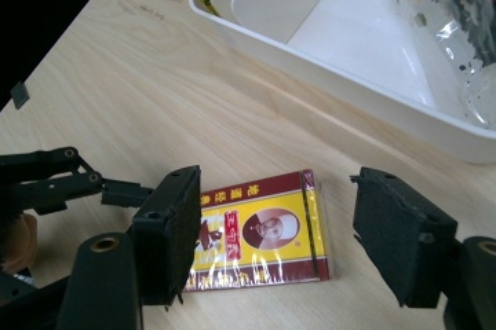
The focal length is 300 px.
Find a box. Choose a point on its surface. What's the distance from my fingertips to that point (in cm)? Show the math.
Where the fingertips would meet: pixel (272, 188), depth ≈ 11.2 cm
Box: pixel (261, 248), depth ≈ 16.3 cm
Ahead = object depth - fingertip depth = 16.3 - 11.2 = 5.1 cm
Right of the fingertips ≈ -0.2 cm
Down from the fingertips ≈ 3.7 cm
Distance = √(ahead² + right² + down²) = √(5.1² + (-0.2)² + 3.7²) = 6.3 cm
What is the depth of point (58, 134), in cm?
32.2
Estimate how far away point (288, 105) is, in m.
0.212
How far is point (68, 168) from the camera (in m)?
0.192
